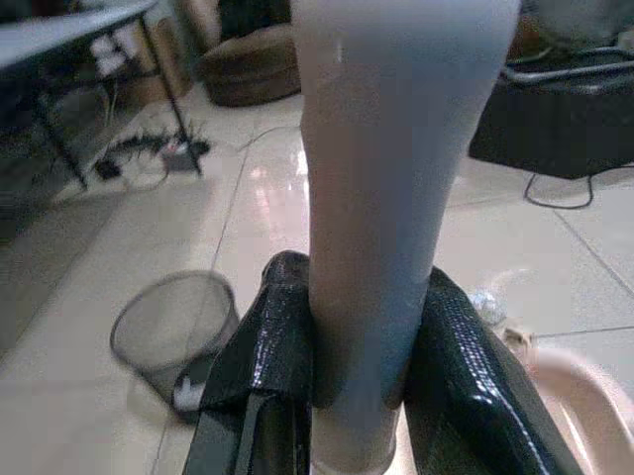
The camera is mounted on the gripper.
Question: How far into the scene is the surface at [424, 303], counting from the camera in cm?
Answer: Relative to the camera, the surface at [424, 303] sits at a depth of 7.2 cm.

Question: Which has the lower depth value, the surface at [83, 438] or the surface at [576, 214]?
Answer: In the depth comparison of the surface at [83, 438] and the surface at [576, 214], the closer one is the surface at [83, 438].

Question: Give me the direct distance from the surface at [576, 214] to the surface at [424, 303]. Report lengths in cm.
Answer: The 3D distance between the surface at [576, 214] and the surface at [424, 303] comes to 127.4 cm.

